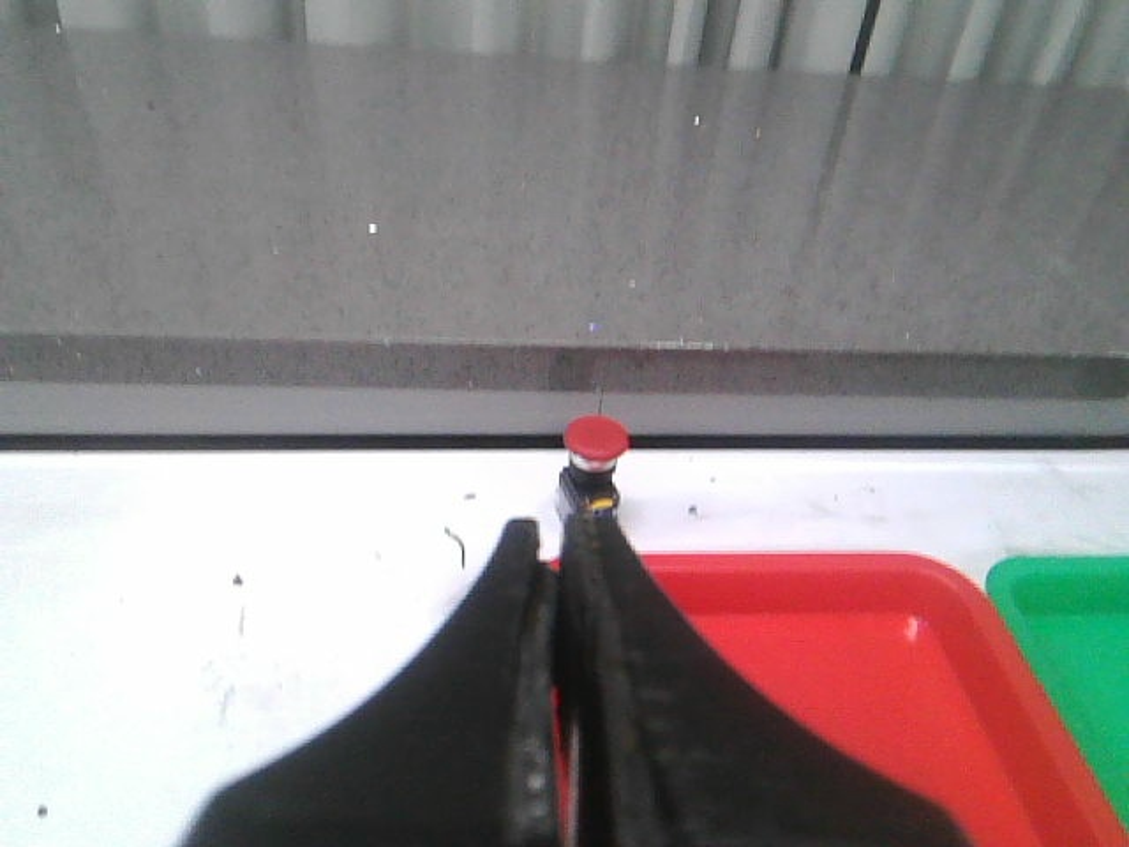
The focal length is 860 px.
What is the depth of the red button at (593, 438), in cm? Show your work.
True size ≈ 3.6 cm
Opposite edges: (565, 438), (627, 438)
Size in the image = 627 - 565 = 62 px
Depth = focal length × true size / size in the image = 860 × 3.6 / 62 = 49.9 cm
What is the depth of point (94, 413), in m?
0.56
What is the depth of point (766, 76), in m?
1.02
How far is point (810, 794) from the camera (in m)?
0.06
